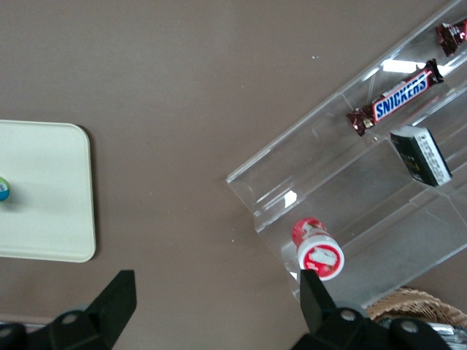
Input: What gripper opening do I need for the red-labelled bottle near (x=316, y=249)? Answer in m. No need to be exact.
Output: 0.05 m.
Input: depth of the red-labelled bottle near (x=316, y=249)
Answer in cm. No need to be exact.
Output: 34 cm.
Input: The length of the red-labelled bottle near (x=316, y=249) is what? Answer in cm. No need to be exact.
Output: 9 cm.
